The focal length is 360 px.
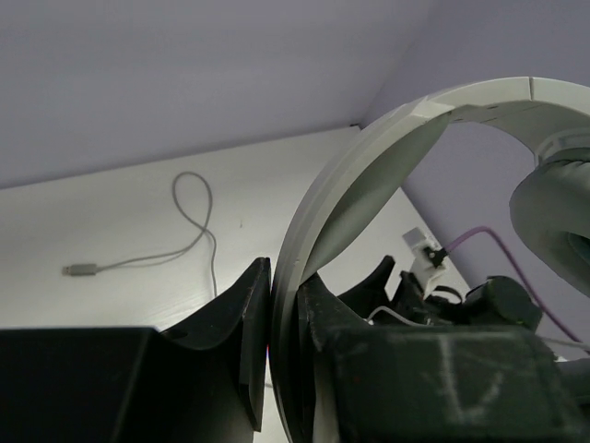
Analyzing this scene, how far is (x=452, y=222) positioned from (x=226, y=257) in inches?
21.72

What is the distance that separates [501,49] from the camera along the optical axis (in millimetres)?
680

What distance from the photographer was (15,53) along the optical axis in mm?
444

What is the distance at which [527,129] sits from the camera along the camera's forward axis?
0.424 feet

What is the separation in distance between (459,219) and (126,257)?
2.377 ft

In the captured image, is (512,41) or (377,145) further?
(512,41)

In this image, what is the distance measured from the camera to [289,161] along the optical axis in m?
0.858

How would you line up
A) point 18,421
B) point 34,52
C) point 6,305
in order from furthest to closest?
1. point 6,305
2. point 34,52
3. point 18,421

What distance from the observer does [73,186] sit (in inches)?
25.39

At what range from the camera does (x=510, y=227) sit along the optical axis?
76.2 cm

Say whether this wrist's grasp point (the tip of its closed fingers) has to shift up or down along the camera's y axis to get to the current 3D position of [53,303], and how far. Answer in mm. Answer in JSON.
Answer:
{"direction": "down", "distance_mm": 100}

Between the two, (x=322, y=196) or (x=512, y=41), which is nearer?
(x=322, y=196)

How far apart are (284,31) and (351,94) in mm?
311

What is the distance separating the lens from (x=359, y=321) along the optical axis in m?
0.083

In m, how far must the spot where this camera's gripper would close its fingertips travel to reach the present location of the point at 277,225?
0.609

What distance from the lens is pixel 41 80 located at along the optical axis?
487 millimetres

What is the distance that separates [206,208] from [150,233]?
0.390ft

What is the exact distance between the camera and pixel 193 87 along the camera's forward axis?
2.057 feet

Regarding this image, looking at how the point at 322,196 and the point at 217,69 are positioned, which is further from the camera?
the point at 217,69

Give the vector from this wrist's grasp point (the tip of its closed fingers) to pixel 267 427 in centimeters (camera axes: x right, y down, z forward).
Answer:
(-4.1, 29.9, 41.3)

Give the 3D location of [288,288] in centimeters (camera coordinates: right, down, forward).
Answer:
(-0.3, 1.9, 11.3)

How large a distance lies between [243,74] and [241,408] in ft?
2.199

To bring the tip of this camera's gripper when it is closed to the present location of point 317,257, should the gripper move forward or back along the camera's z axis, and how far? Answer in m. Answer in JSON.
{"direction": "back", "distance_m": 0.031}

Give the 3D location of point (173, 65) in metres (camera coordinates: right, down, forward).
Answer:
(-0.197, -0.256, 0.571)

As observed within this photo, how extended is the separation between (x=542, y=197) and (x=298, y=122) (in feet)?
2.538

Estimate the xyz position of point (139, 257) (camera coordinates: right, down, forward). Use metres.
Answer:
(-0.274, 0.054, 0.624)

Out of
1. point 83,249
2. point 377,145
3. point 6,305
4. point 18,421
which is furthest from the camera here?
point 83,249
